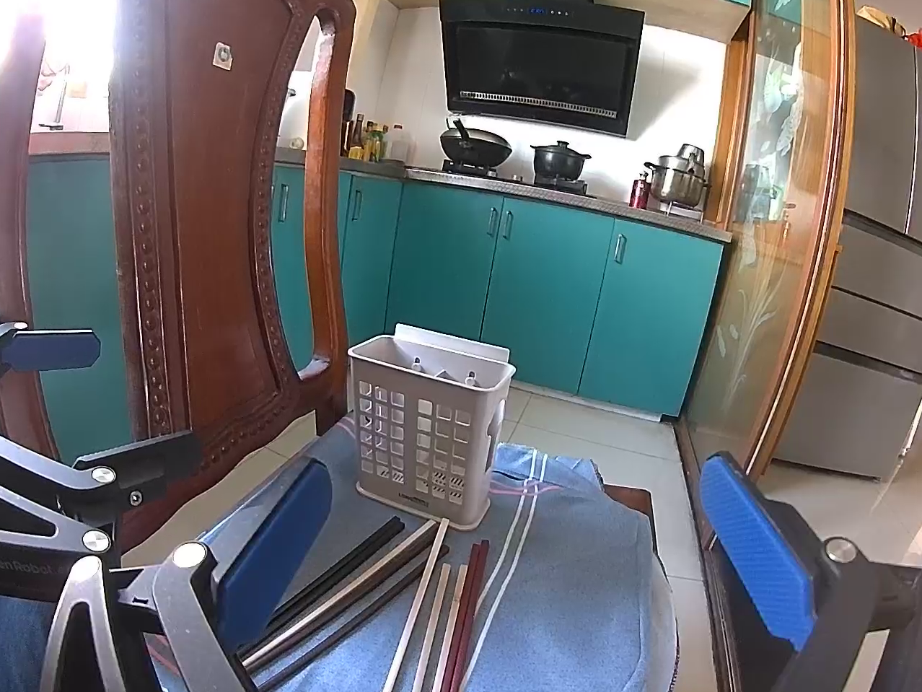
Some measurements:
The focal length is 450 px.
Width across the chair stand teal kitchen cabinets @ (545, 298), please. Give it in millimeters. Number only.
420
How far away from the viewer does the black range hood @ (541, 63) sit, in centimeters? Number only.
172.4
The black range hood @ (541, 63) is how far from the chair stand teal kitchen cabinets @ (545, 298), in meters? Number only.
1.072
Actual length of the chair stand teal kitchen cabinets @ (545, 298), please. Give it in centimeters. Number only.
70.1
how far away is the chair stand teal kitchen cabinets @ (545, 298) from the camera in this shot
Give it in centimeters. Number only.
167.4
